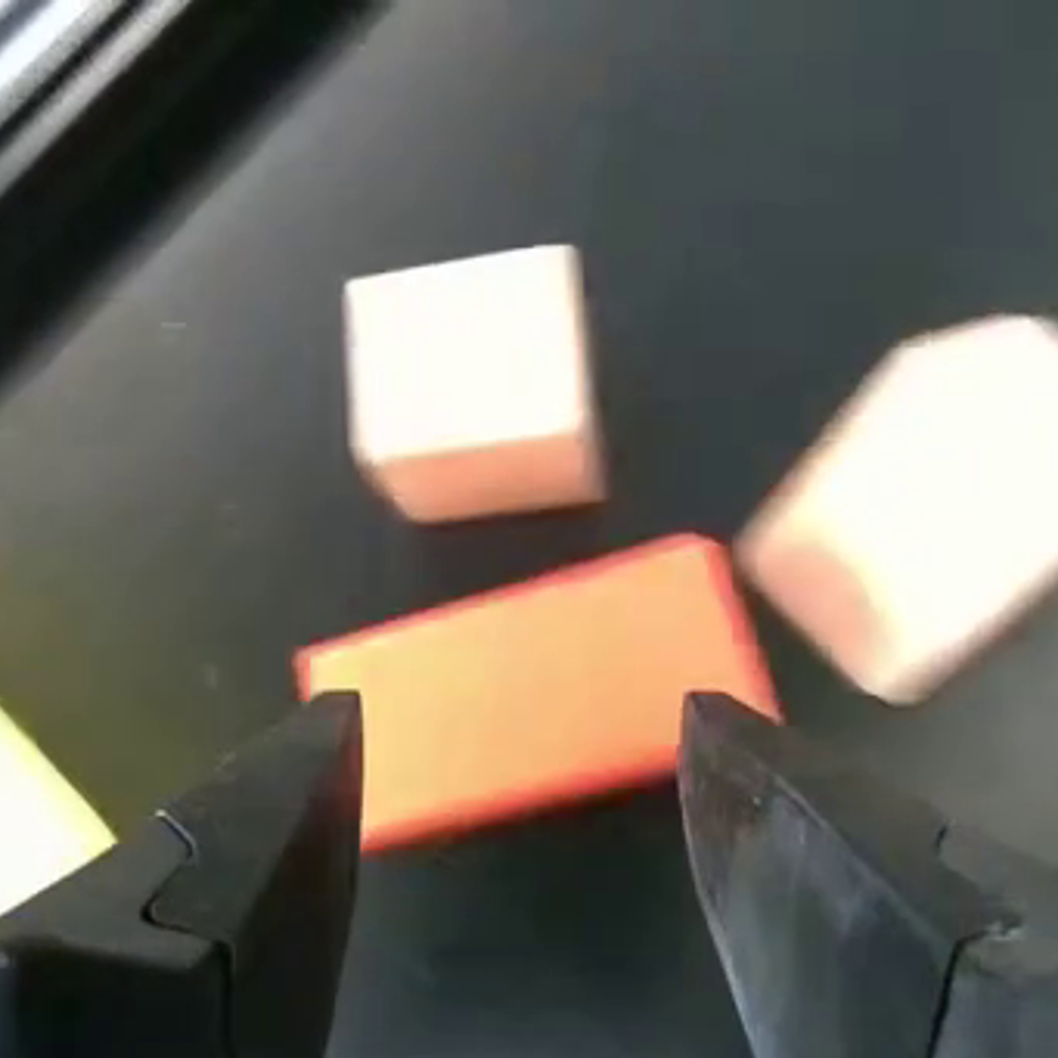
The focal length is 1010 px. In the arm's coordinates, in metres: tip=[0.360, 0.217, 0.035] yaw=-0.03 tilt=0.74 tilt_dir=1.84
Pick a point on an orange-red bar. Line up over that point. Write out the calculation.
Orange-red bar: pixel (532, 699)
Where the gripper would land: (561, 769)
Offset right in the picture ≈ -0.003 m
Offset up in the picture ≈ 0.009 m
Picture right, in the arm's axes = (cos(yaw), sin(yaw)) = (cos(-0.03), sin(-0.03)) = (1.000, -0.030)
Picture up, in the arm's axes = (-sin(yaw), cos(yaw)) = (0.030, 1.000)
Move = offset right × picture right + offset up × picture up = -0.003 × (1.000, -0.030) + 0.009 × (0.030, 1.000) = (-0.003, 0.009) m
Target = tip + move = (0.360, 0.217) + (-0.003, 0.009) = (0.357, 0.226) m
Distance to move = √((-0.003)² + 0.009²) = 0.009 m
Lined up to begin with (within 0.02 m)? 0.009 < 0.02, so yes
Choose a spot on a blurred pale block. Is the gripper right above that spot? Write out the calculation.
Blurred pale block: pixel (963, 497)
Where the gripper would land: (561, 769)
Offset right in the picture ≈ 0.052 m
Offset up in the picture ≈ 0.032 m
Picture right, in the arm's axes = (cos(yaw), sin(yaw)) = (cos(-0.03), sin(-0.03)) = (1.000, -0.030)
Picture up, in the arm's axes = (-sin(yaw), cos(yaw)) = (0.030, 1.000)
Move = offset right × picture right + offset up × picture up = 0.052 × (1.000, -0.030) + 0.032 × (0.030, 1.000) = (0.053, 0.030) m
Target = tip + move = (0.360, 0.217) + (0.053, 0.030) = (0.413, 0.247) m
Distance to move = √(0.053² + 0.030²) = 0.061 m
Lined up (within 0.02 m)? 0.061 ≥ 0.02, so no
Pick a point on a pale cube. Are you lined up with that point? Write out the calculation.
Pale cube: pixel (473, 380)
Where the gripper would land: (561, 769)
Offset right in the picture ≈ -0.007 m
Offset up in the picture ≈ 0.049 m
Picture right, in the arm's axes = (cos(yaw), sin(yaw)) = (cos(-0.03), sin(-0.03)) = (1.000, -0.030)
Picture up, in the arm's axes = (-sin(yaw), cos(yaw)) = (0.030, 1.000)
Move = offset right × picture right + offset up × picture up = -0.007 × (1.000, -0.030) + 0.049 × (0.030, 1.000) = (-0.006, 0.049) m
Target = tip + move = (0.360, 0.217) + (-0.006, 0.049) = (0.354, 0.266) m
Distance to move = √((-0.006)² + 0.049²) = 0.049 m
Lined up (within 0.02 m)? 0.049 ≥ 0.02, so no
